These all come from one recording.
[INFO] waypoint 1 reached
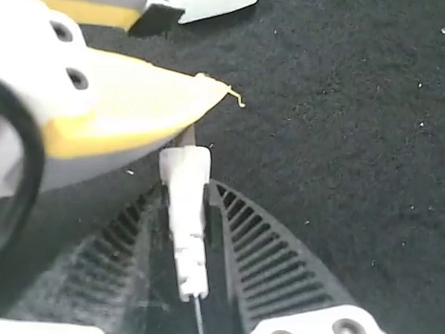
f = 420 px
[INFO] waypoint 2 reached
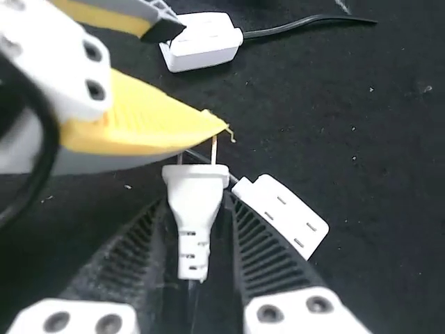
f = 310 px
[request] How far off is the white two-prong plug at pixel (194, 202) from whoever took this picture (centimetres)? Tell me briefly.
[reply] 11.8 centimetres, roughly.
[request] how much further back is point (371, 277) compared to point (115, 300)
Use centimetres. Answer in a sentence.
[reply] The gap is 11.9 centimetres.
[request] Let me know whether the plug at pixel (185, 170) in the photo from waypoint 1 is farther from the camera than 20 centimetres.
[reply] no
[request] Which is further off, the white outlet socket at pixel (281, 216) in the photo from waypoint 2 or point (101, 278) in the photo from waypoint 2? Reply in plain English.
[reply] the white outlet socket at pixel (281, 216) in the photo from waypoint 2
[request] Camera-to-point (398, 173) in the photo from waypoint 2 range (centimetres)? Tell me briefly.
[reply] 22.5 centimetres or so.
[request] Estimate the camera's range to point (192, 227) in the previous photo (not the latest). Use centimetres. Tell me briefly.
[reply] Depth: 11.6 centimetres.
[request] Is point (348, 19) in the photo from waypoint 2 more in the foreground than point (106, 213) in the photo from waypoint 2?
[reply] no
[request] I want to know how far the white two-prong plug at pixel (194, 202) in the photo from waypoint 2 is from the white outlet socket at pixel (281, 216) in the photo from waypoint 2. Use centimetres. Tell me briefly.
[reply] Somewhere around 7.6 centimetres.
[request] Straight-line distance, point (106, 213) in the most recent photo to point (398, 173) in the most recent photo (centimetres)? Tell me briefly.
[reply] Roughly 19.7 centimetres in a straight line.
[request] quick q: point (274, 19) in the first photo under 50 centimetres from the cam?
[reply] yes
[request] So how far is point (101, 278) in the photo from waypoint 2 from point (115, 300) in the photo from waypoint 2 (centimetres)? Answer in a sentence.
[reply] The distance is about 0.9 centimetres.
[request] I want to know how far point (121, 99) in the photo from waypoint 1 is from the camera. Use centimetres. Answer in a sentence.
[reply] Its depth is about 8.6 centimetres.
